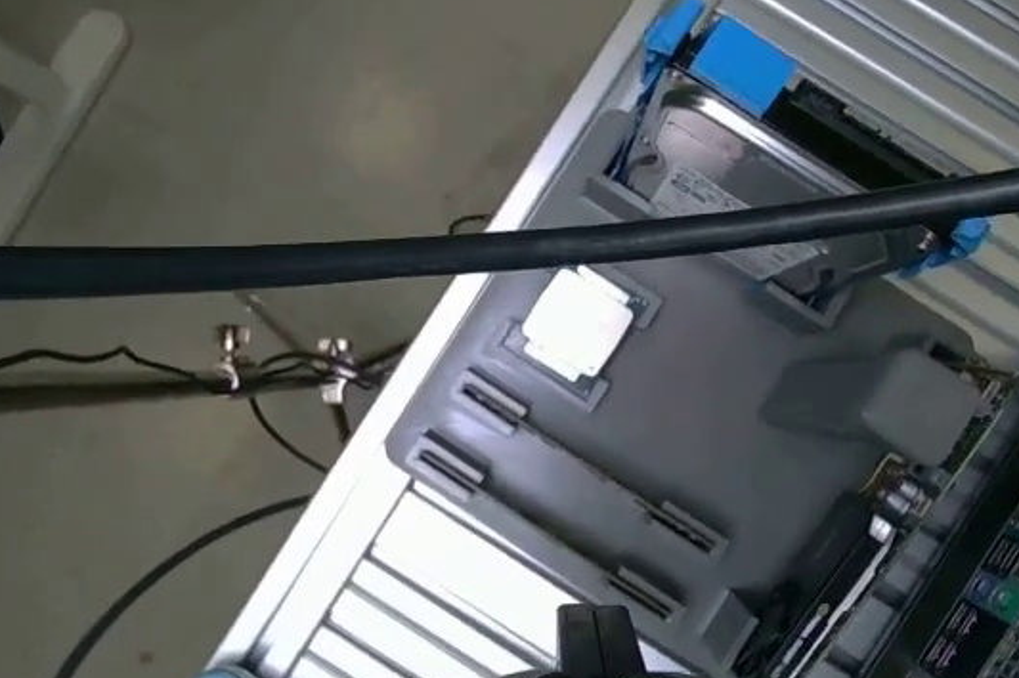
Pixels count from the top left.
[request] How wide do my fingers need to spread to hold the processor chip, in millimetres? Number only.
[reply] 42
[request] The hard drive is how far from the camera, in millimetres? Number only.
[reply] 244
